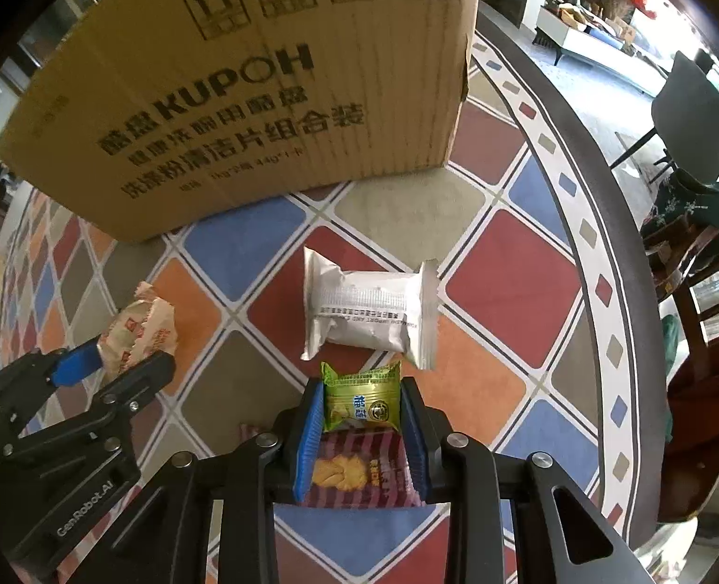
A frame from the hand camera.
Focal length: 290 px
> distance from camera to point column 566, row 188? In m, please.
0.150 metres
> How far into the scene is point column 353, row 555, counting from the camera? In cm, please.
10.7 centimetres
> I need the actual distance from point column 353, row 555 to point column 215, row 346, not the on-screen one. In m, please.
0.141 metres
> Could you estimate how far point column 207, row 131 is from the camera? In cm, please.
10.0 centimetres
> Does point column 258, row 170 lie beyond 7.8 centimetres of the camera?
Yes
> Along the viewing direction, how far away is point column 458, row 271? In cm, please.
14.4 centimetres
